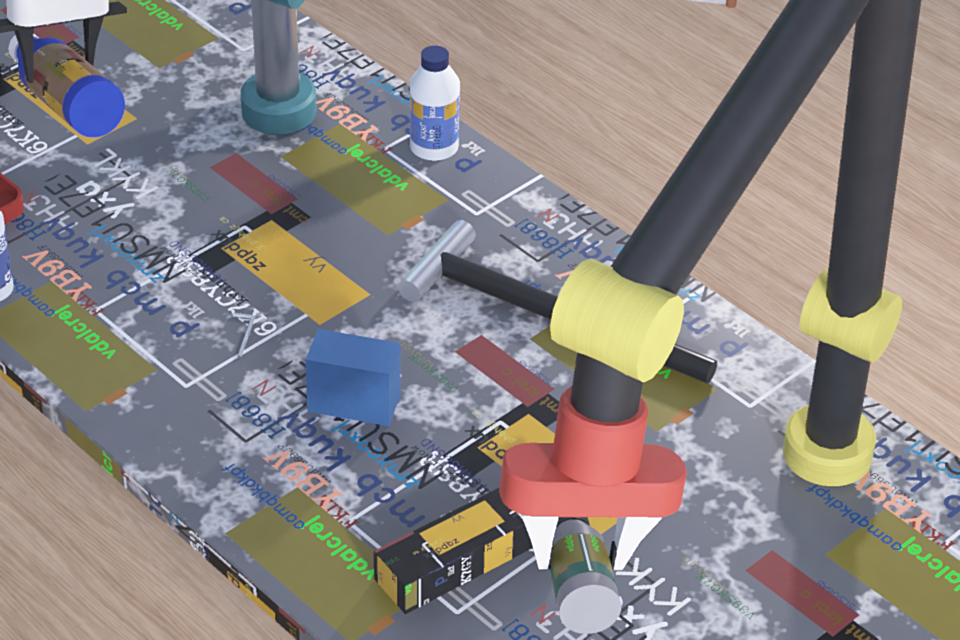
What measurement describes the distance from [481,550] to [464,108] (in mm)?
1785

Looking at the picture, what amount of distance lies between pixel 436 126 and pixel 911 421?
1066mm

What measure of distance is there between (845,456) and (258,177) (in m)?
0.726

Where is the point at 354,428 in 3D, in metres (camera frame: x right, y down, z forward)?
(-0.120, 0.104, 2.316)

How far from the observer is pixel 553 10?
13.324 ft

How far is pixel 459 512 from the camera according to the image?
2.185m

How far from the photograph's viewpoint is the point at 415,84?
256.7 centimetres

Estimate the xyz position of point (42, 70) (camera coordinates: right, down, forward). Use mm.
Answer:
(-391, -223, 2160)

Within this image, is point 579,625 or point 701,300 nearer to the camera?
point 579,625

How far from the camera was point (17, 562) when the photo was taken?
3.136 metres

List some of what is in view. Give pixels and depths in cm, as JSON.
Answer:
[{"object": "hammer", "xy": [513, 291], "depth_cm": 243.2}, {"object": "block", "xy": [353, 377], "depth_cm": 228.6}]

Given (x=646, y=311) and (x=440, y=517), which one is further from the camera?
(x=440, y=517)

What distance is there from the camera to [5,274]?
2425 mm

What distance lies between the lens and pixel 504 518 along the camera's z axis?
2.181m

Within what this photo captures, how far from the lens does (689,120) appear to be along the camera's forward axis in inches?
151.49

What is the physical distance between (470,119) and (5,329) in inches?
60.53

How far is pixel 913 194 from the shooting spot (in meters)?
3.723

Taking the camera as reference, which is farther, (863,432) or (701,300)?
(701,300)
